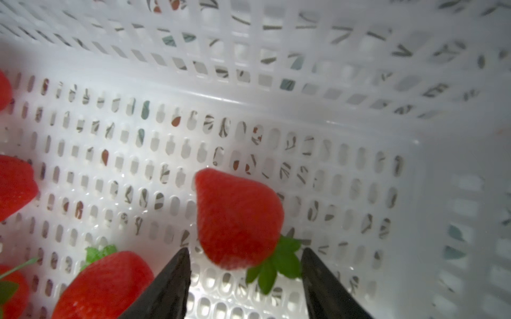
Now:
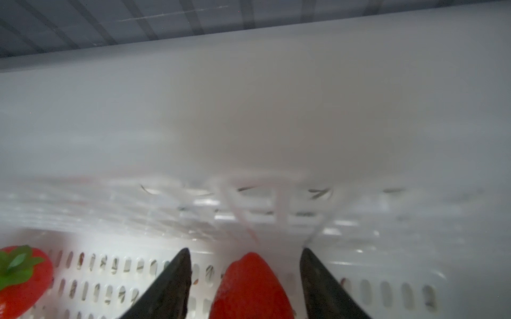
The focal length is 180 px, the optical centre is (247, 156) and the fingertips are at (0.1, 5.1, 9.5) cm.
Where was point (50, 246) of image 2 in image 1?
[5, 66]
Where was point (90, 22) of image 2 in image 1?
out of view
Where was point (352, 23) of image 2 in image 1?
out of view
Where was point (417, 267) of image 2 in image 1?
[396, 135]
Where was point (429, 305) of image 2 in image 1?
[395, 170]
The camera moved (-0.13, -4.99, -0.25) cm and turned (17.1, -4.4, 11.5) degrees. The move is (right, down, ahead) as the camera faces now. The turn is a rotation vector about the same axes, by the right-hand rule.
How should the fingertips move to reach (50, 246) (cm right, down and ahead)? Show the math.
In image 1: (5, 66)
Lens distortion: small, but non-square pixels can throw off triangulation
Depth by eye ~ 13.5 cm
Right of the camera ~ -14.9 cm
Down from the camera ~ 6.4 cm
Offset = (right, down, depth) - fingertips = (-14.9, 6.4, 13.5) - (0.1, 5.1, 9.5) = (-15.0, 1.3, 4.0) cm
Between the fingers? no
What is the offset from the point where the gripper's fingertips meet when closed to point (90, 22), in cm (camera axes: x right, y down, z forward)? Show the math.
In image 1: out of view, so can't triangulate
Depth by eye ~ 18.4 cm
Right of the camera ~ -16.2 cm
Down from the camera ~ -12.9 cm
Offset = (right, down, depth) - fingertips = (-16.2, -12.9, 18.4) - (0.1, 5.1, 9.5) = (-16.3, -18.0, 8.9) cm
Between the fingers? no
